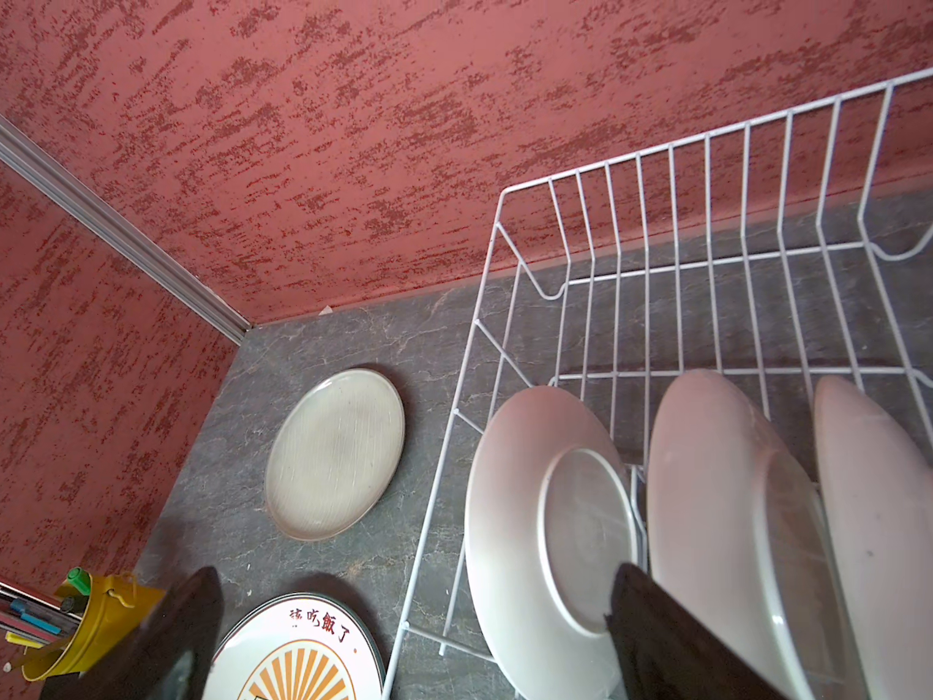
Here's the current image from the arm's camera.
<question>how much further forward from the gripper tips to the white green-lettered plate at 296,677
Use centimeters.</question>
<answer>16.0 cm</answer>
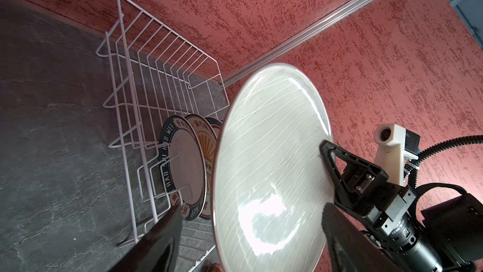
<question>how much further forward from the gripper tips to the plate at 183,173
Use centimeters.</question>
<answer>19.7 cm</answer>
